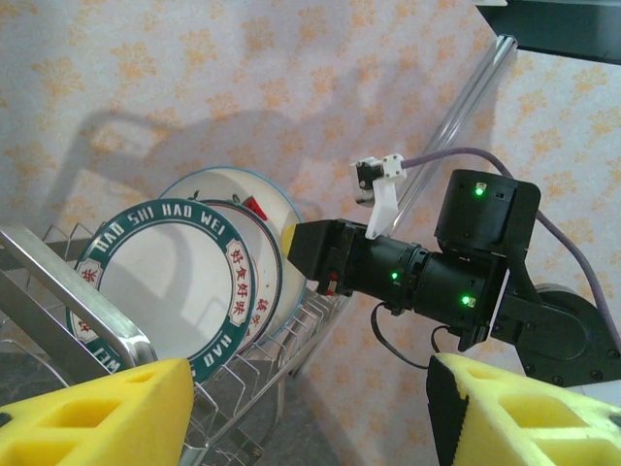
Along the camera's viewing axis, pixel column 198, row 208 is 36 centimeters out.
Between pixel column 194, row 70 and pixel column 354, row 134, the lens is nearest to pixel column 194, row 70.
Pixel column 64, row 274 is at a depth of 26 centimeters.
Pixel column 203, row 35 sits 55 centimeters from the camera.
